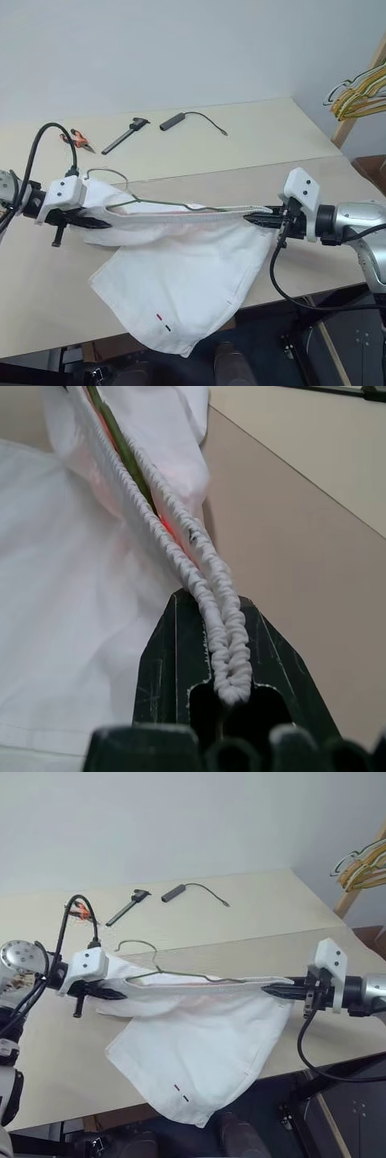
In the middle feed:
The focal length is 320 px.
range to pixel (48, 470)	30 centimeters
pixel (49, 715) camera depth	18 centimeters
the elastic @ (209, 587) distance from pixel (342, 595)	24 centimeters
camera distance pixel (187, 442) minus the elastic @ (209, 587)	20 centimeters
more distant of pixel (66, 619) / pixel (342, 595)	pixel (342, 595)
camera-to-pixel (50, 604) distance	22 centimeters
